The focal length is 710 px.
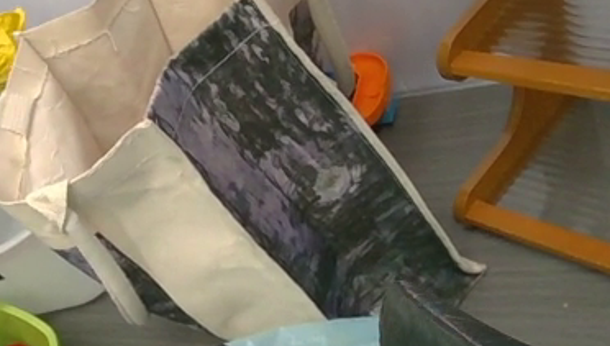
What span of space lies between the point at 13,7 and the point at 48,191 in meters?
0.562

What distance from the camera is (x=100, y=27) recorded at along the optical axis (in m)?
0.607

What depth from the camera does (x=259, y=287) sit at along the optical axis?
0.504 metres

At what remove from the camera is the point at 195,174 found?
17.07 inches

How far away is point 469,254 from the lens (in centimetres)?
63.0

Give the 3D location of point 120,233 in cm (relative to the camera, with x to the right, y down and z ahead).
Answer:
(-12.5, 4.1, 46.7)

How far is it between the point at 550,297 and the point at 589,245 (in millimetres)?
49

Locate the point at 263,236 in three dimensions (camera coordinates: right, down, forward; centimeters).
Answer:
(-3.0, 4.4, 48.8)

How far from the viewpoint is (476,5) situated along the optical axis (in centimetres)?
57.5

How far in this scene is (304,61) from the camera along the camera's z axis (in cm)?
48.9

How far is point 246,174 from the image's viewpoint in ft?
1.637

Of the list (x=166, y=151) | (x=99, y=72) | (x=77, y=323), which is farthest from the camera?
(x=77, y=323)

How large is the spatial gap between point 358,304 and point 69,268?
1.100ft

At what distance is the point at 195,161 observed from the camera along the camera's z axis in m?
0.455

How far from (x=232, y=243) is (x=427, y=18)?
1.289 ft

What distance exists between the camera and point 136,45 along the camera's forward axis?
0.649m

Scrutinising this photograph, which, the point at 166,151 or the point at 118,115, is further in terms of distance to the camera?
the point at 118,115

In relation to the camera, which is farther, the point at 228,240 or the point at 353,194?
the point at 353,194

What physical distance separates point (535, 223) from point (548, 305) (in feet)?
0.224

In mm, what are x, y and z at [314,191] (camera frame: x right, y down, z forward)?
(4, 14, 544)

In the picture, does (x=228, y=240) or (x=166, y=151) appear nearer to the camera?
(x=166, y=151)

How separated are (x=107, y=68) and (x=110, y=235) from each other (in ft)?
0.725

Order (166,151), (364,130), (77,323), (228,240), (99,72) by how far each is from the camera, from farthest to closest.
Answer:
(77,323)
(99,72)
(364,130)
(228,240)
(166,151)
